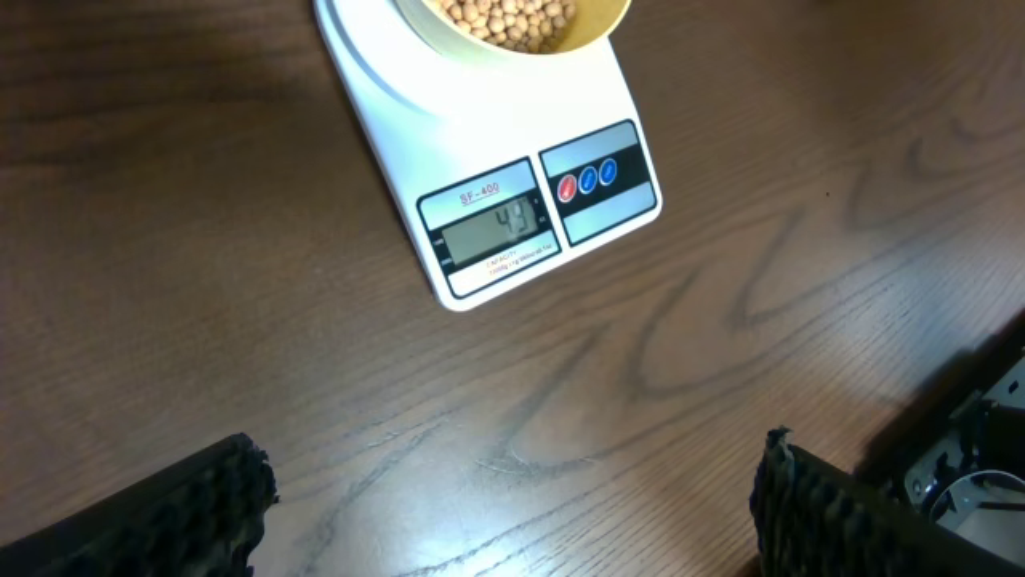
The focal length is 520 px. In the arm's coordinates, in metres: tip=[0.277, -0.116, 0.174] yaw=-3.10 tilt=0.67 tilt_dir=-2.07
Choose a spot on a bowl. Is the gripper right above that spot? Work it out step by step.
Bowl: pixel (465, 45)
Going straight down, the gripper lands at: (378, 388)
Error right in the image ≈ 0.018 m
Error up in the image ≈ 0.145 m
Image right, in the arm's axes = (cos(yaw), sin(yaw)) = (cos(-3.10), sin(-3.10)) = (-0.999, -0.042)
Image up, in the arm's axes = (-sin(yaw), cos(yaw)) = (0.042, -0.999)
Move = error right × image right + error up × image up = 0.018 × (-0.999, -0.042) + 0.145 × (0.042, -0.999) = (-0.012, -0.146) m
Goal = tip + move = (0.277, -0.116) + (-0.012, -0.146) = (0.265, -0.262) m
Distance to move = √((-0.012)² + (-0.146)²) = 0.146 m
Lined up (within 0.02 m)? 0.146 ≥ 0.02, so no
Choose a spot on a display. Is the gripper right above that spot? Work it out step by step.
Display: pixel (492, 229)
Going straight down, the gripper lands at: (378, 388)
Error right in the image ≈ 0.052 m
Error up in the image ≈ 0.083 m
Image right, in the arm's axes = (cos(yaw), sin(yaw)) = (cos(-3.10), sin(-3.10)) = (-0.999, -0.042)
Image up, in the arm's axes = (-sin(yaw), cos(yaw)) = (0.042, -0.999)
Move = error right × image right + error up × image up = 0.052 × (-0.999, -0.042) + 0.083 × (0.042, -0.999) = (-0.048, -0.085) m
Goal = tip + move = (0.277, -0.116) + (-0.048, -0.085) = (0.229, -0.201) m
Distance to move = √((-0.048)² + (-0.085)²) = 0.098 m
Lined up (within 0.02 m)? 0.098 ≥ 0.02, so no
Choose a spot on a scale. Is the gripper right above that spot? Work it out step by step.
Scale: pixel (510, 149)
Going straight down, the gripper lands at: (378, 388)
Error right in the image ≈ 0.058 m
Error up in the image ≈ 0.126 m
Image right, in the arm's axes = (cos(yaw), sin(yaw)) = (cos(-3.10), sin(-3.10)) = (-0.999, -0.042)
Image up, in the arm's axes = (-sin(yaw), cos(yaw)) = (0.042, -0.999)
Move = error right × image right + error up × image up = 0.058 × (-0.999, -0.042) + 0.126 × (0.042, -0.999) = (-0.053, -0.128) m
Goal = tip + move = (0.277, -0.116) + (-0.053, -0.128) = (0.224, -0.244) m
Distance to move = √((-0.053)² + (-0.128)²) = 0.139 m
Lined up (within 0.02 m)? 0.139 ≥ 0.02, so no
